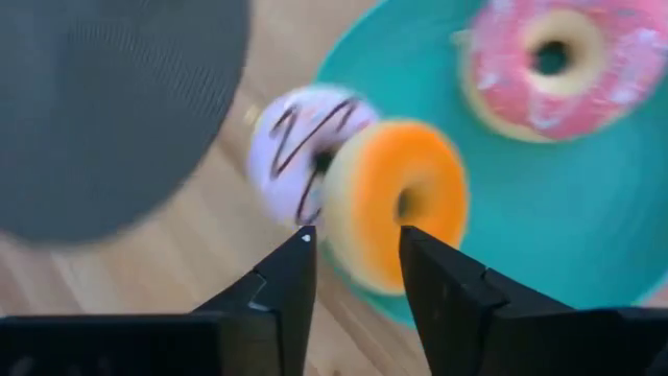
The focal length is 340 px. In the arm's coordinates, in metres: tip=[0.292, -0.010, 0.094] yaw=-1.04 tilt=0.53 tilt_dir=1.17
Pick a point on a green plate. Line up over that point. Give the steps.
Green plate: pixel (585, 198)
Going straight down, the gripper lands at: (381, 236)
Error right in the image ~ 0.092 m
Error up in the image ~ 0.016 m
Image right, in the arm's axes = (cos(yaw), sin(yaw)) = (cos(-1.04), sin(-1.04)) = (0.506, -0.862)
Image up, in the arm's axes = (-sin(yaw), cos(yaw)) = (0.862, 0.506)
Move = error right * image right + error up * image up = 0.092 * (0.506, -0.862) + 0.016 * (0.862, 0.506) = (0.060, -0.071) m
Target = tip + move = (0.292, -0.010) + (0.060, -0.071) = (0.352, -0.081) m
Length of the move = sqrt(0.060**2 + (-0.071)**2) = 0.093 m
Lined up before the move (within 0.02 m)? 0.093 >= 0.02, so no
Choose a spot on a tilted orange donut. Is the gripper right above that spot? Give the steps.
Tilted orange donut: pixel (397, 204)
Going straight down, the gripper lands at: (381, 236)
Error right in the image ~ 0.004 m
Error up in the image ~ 0.014 m
Image right, in the arm's axes = (cos(yaw), sin(yaw)) = (cos(-1.04), sin(-1.04)) = (0.506, -0.862)
Image up, in the arm's axes = (-sin(yaw), cos(yaw)) = (0.862, 0.506)
Move = error right * image right + error up * image up = 0.004 * (0.506, -0.862) + 0.014 * (0.862, 0.506) = (0.014, 0.004) m
Target = tip + move = (0.292, -0.010) + (0.014, 0.004) = (0.306, -0.006) m
Length of the move = sqrt(0.014**2 + 0.004**2) = 0.015 m
Lined up (within 0.02 m)? 0.015 < 0.02, so yes
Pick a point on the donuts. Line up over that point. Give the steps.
Donuts: pixel (359, 183)
Going straight down, the gripper lands at: (381, 236)
Error right in the image ~ -0.007 m
Error up in the image ~ 0.022 m
Image right, in the arm's axes = (cos(yaw), sin(yaw)) = (cos(-1.04), sin(-1.04)) = (0.506, -0.862)
Image up, in the arm's axes = (-sin(yaw), cos(yaw)) = (0.862, 0.506)
Move = error right * image right + error up * image up = -0.007 * (0.506, -0.862) + 0.022 * (0.862, 0.506) = (0.015, 0.017) m
Target = tip + move = (0.292, -0.010) + (0.015, 0.017) = (0.307, 0.007) m
Length of the move = sqrt(0.015**2 + 0.017**2) = 0.023 m
Lined up before the move (within 0.02 m)? 0.023 >= 0.02, so no
